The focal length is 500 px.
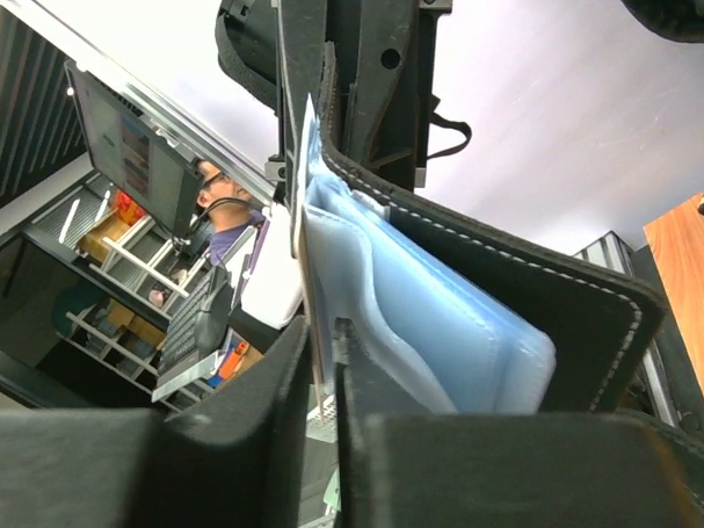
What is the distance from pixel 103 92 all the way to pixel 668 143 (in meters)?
0.69

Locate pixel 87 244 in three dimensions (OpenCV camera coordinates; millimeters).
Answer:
(-2285, -170, 4257)

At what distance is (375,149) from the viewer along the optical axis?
21.1cm

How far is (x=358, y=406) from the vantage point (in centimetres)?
8.2

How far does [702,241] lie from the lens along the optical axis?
55.7 centimetres

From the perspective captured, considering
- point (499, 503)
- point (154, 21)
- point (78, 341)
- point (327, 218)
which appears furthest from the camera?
point (78, 341)

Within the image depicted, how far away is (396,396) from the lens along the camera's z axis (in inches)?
3.44

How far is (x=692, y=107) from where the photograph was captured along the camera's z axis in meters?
0.58

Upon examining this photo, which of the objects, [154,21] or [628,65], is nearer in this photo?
[628,65]

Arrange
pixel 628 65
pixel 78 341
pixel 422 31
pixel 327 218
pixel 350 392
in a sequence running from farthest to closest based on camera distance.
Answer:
pixel 78 341
pixel 628 65
pixel 422 31
pixel 327 218
pixel 350 392

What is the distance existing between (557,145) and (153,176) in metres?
0.55

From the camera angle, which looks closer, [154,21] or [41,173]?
[154,21]

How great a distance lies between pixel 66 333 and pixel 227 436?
15.793 ft

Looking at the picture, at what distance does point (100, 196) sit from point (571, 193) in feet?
15.06

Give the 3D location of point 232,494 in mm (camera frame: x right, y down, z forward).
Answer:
(-15, 29, 62)

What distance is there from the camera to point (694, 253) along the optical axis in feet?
1.82

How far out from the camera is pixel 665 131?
0.60 m

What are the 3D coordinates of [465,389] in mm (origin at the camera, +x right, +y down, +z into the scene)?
(23, 25, 100)

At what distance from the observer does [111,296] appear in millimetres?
4294

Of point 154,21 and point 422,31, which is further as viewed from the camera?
point 154,21

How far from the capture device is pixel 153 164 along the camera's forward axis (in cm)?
66.9

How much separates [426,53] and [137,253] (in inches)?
178.09

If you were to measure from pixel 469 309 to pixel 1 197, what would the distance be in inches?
195.62
